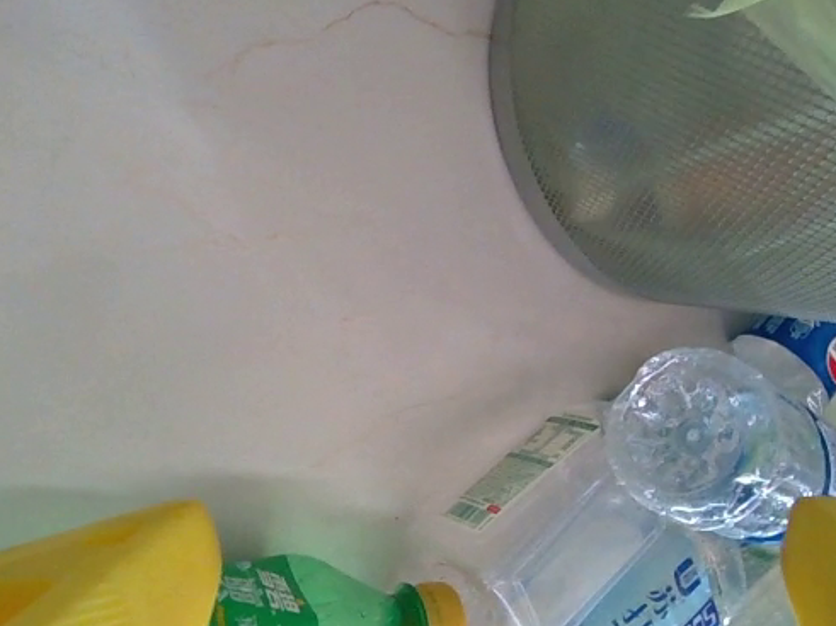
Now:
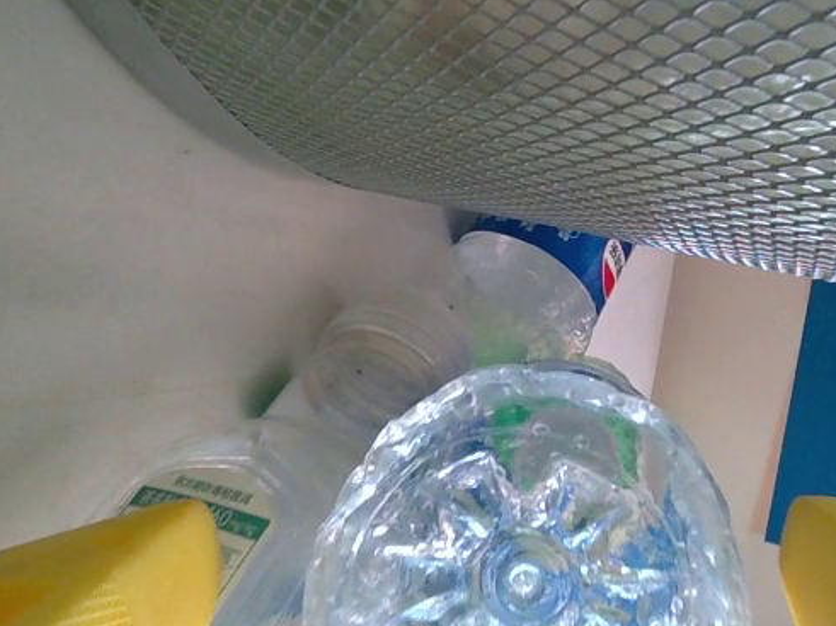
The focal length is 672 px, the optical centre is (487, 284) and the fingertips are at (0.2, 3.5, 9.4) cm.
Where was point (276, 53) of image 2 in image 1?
[621, 240]
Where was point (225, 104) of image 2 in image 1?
[597, 263]
